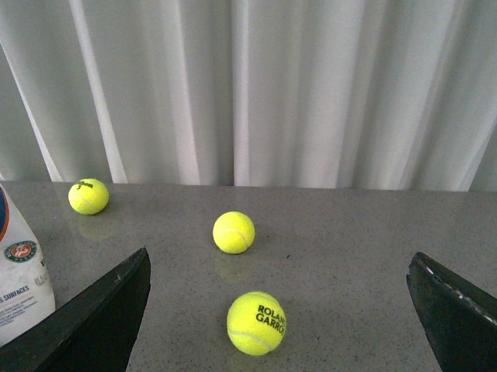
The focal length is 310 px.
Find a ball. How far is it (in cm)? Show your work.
Location: (256, 322)
Opposite edges: (241, 295), (270, 351)
Span in pixels = sqrt((270 - 241)^2 + (351 - 295)^2) = 63 px
Actual span: about 6.6 cm
Depth = focal length * actual span / span in pixels = 310 * 6.6 / 63 = 32.5 cm
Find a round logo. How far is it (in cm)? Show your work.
Location: (19, 252)
Opposite edges: (20, 242), (20, 262)
Span in pixels = 262 - 242 = 20 px
Actual span: about 2.1 cm
Depth = focal length * actual span / span in pixels = 310 * 2.1 / 20 = 32.5 cm
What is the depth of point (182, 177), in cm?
72.1
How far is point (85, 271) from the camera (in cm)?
47.0
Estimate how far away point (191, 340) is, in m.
0.37
